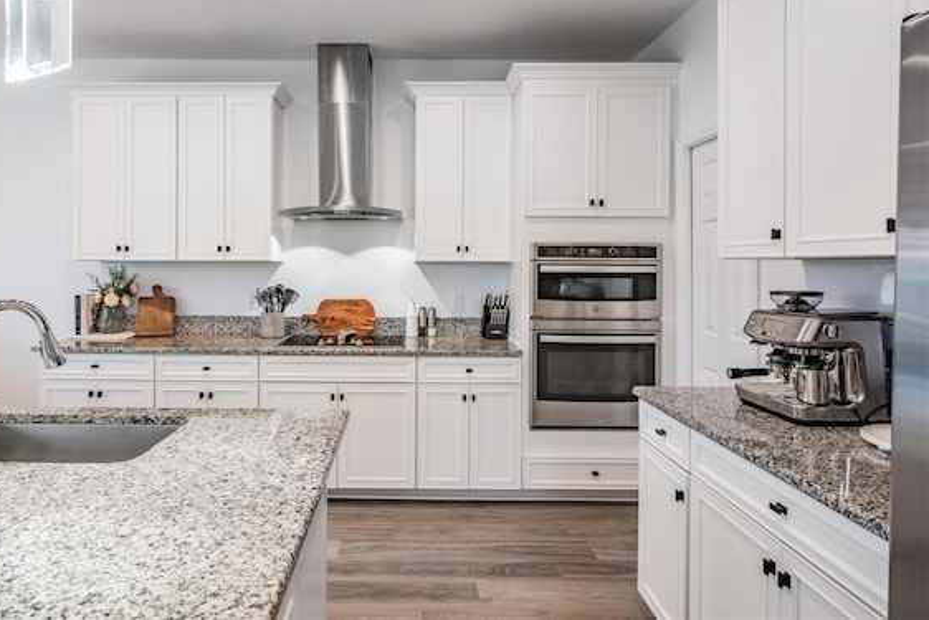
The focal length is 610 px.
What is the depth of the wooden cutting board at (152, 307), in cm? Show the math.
Endpoints: (155, 284), (155, 337)
Physical size ≈ 33.7 cm
Size in pixels = 337 - 284 = 53 px
Depth = focal length * physical size / size in pixels = 610 * 33.7 / 53 = 387.9 cm
